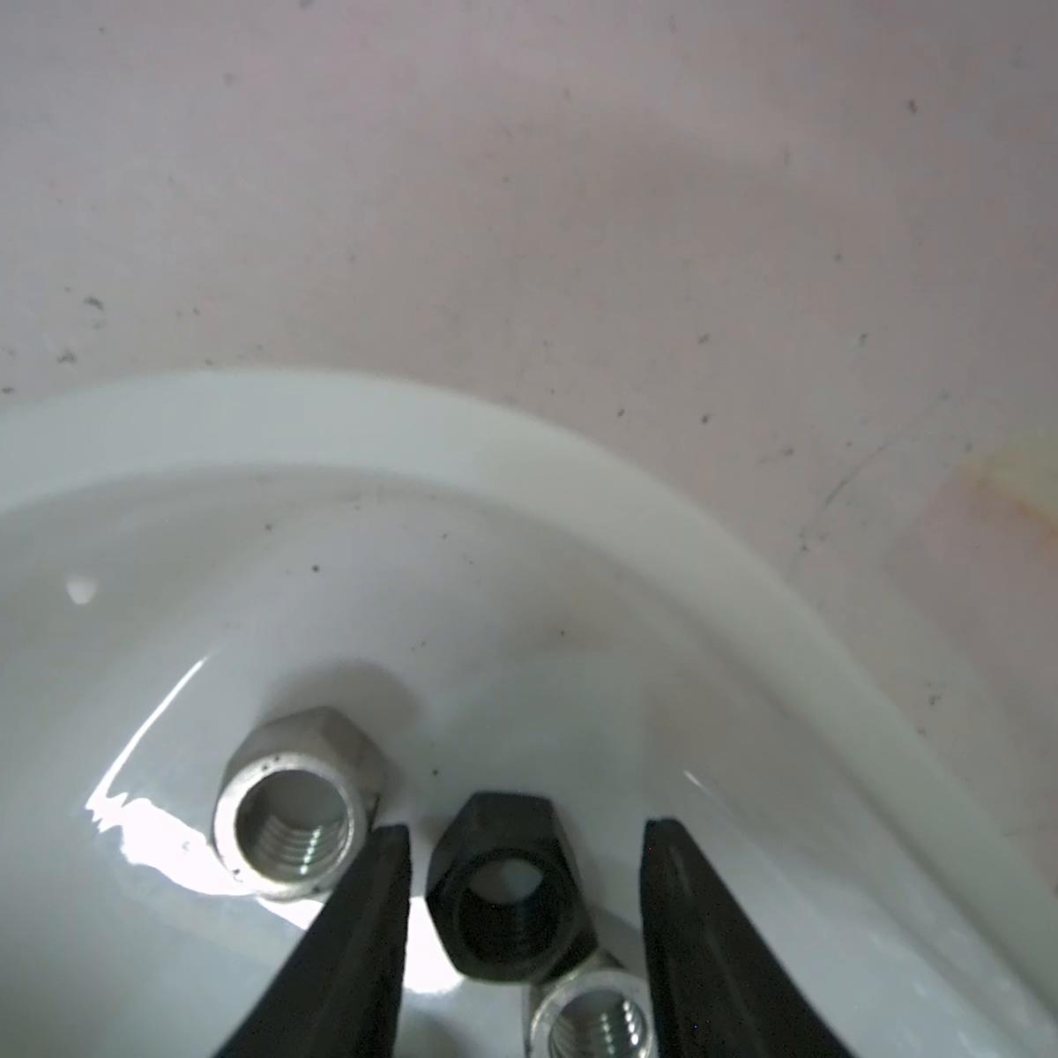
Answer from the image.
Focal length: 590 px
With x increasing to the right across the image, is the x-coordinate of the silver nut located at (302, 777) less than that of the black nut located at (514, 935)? yes
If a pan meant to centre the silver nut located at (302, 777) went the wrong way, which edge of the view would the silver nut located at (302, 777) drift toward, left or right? left
